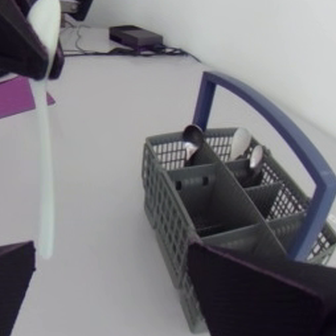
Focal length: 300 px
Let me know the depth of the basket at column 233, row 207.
roughly 32.5 cm
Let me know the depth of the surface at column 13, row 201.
roughly 41.9 cm
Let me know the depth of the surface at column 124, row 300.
roughly 32.0 cm
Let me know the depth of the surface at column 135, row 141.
roughly 58.4 cm
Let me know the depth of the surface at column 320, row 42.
roughly 64.4 cm
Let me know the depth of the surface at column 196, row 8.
roughly 95.5 cm
